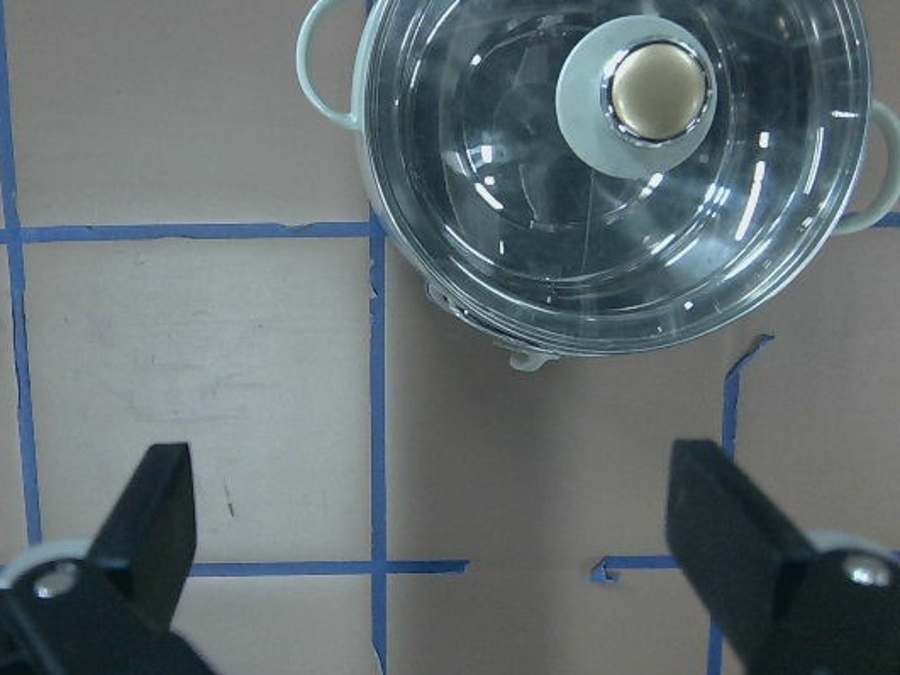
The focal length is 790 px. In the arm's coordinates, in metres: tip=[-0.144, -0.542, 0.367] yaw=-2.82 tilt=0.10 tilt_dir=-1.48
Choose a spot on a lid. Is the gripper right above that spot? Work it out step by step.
Lid: at (619, 85)
Spot straight below the gripper: (390, 267)
Offset right in the image ≈ 0.089 m
Offset up in the image ≈ 0.093 m
Image right, in the arm's axes = (cos(yaw), sin(yaw)) = (cos(-2.82), sin(-2.82)) = (-0.949, -0.316)
Image up, in the arm's axes = (-sin(yaw), cos(yaw)) = (0.316, -0.949)
Move = offset right × image right + offset up × image up = 0.089 × (-0.949, -0.316) + 0.093 × (0.316, -0.949) = (-0.055, -0.116) m
New position = tip + move = (-0.144, -0.542) + (-0.055, -0.116) = (-0.199, -0.658) m
Distance to move = √((-0.055)² + (-0.116)²) = 0.128 m
Lined up (within 0.02 m)? 0.128 ≥ 0.02, so no
